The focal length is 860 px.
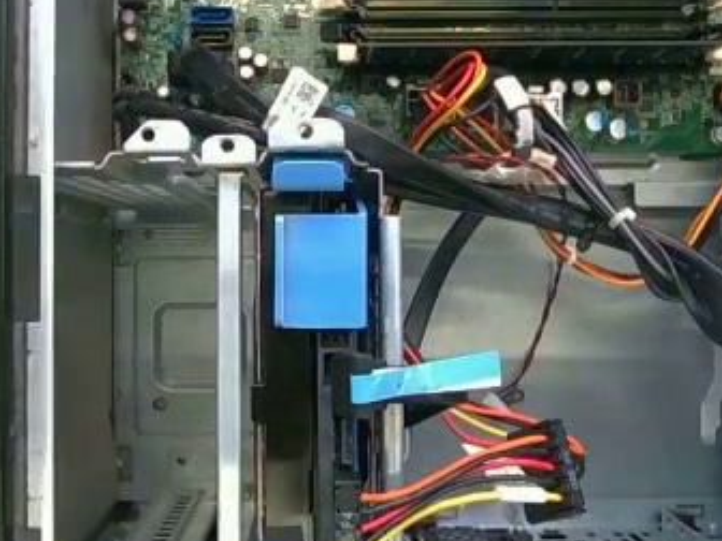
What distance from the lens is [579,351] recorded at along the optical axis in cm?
35.8

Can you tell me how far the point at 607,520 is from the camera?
35.3cm

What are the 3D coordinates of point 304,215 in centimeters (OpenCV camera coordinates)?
(-1.3, -1.3, 19.5)

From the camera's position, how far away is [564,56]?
1.051 feet

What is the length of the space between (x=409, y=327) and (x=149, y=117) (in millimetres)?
115

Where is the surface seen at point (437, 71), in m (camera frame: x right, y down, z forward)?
(0.029, -0.077, 0.330)

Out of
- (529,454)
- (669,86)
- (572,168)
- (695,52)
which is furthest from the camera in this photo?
(669,86)

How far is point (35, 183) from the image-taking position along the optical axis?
0.593 ft

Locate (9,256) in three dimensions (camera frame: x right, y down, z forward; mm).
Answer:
(-75, -3, 177)

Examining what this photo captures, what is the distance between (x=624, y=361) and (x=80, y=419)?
21.6cm

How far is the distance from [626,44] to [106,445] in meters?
0.242

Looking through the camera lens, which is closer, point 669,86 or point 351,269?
point 351,269

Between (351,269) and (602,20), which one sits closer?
(351,269)

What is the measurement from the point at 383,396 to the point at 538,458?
0.189ft

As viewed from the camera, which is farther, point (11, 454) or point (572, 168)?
point (572, 168)

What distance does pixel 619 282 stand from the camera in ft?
1.108

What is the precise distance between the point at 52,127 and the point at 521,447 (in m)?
0.137

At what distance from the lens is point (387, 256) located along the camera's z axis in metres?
0.205

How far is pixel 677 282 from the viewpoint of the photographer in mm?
278

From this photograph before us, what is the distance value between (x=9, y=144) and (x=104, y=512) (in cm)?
17.6

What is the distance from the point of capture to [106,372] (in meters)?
0.328

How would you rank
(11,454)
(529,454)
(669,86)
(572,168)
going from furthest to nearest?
(669,86) → (572,168) → (529,454) → (11,454)

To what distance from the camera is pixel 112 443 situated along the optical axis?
0.330 metres
